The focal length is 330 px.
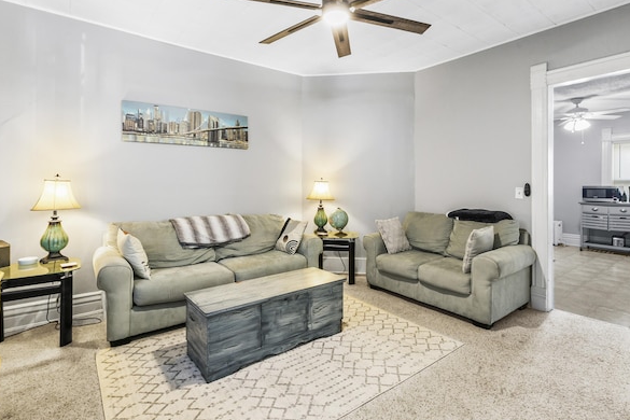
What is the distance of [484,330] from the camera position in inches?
110

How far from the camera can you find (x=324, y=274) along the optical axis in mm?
2890

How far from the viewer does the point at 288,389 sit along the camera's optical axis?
199cm

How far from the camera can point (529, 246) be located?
3316 mm

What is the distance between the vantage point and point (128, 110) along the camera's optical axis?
3.39 m

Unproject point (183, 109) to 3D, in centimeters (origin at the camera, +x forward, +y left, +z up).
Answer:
(371, 147, 112)

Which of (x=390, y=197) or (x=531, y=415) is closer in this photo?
(x=531, y=415)

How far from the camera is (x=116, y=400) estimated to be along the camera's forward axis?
1877mm

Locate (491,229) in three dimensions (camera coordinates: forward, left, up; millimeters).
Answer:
(3103, -1655, -188)

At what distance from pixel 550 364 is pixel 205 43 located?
4.25m

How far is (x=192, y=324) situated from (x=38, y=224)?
6.31 ft

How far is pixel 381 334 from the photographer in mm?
2716

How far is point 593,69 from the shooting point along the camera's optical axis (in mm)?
2945

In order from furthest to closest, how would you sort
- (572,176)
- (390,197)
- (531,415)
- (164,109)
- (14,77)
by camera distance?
(572,176) → (390,197) → (164,109) → (14,77) → (531,415)

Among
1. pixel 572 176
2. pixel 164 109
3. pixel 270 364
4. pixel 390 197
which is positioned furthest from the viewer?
pixel 572 176

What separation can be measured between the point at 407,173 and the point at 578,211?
4.40m

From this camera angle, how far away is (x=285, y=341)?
2432mm

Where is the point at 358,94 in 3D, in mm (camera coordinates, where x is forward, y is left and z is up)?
(4583, -590, 1587)

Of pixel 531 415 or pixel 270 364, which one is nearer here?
pixel 531 415

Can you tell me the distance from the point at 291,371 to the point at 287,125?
3.29 m

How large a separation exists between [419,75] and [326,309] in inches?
132

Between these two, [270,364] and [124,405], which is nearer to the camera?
[124,405]

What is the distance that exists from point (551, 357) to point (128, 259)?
10.8 feet
